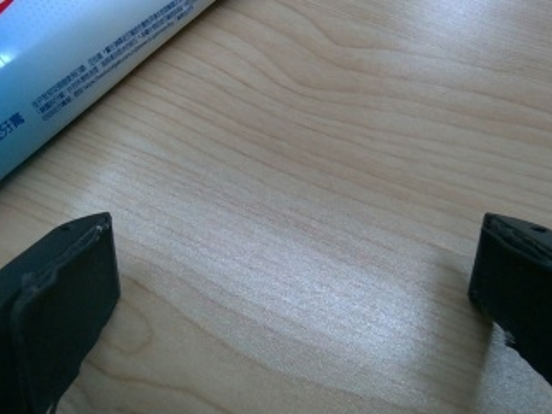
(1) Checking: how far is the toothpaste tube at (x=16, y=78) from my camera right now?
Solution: The depth is 94 millimetres.
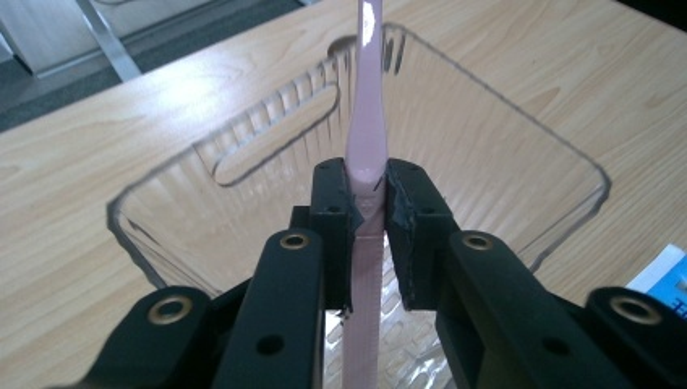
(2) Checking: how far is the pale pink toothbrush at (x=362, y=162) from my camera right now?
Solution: The depth is 95 millimetres.
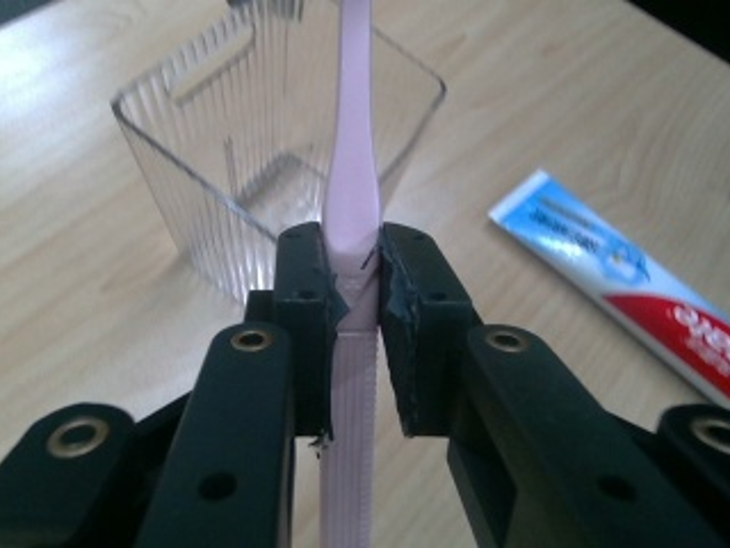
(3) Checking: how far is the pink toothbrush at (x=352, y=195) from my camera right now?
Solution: The depth is 98 millimetres.
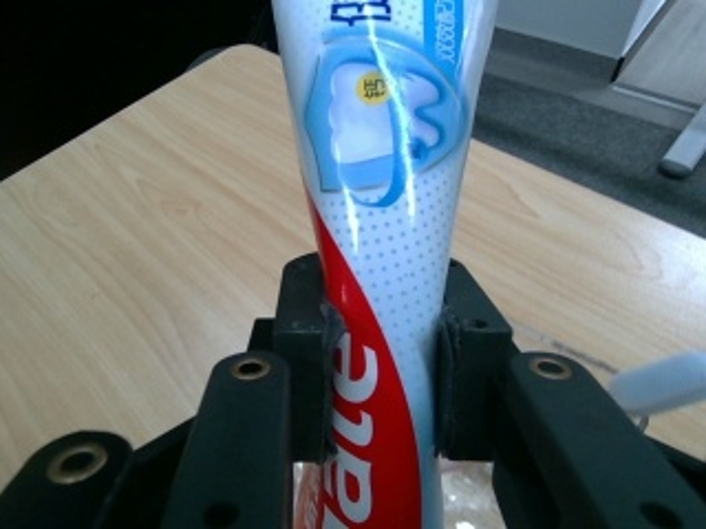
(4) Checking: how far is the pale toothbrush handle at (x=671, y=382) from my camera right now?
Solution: The depth is 132 millimetres.
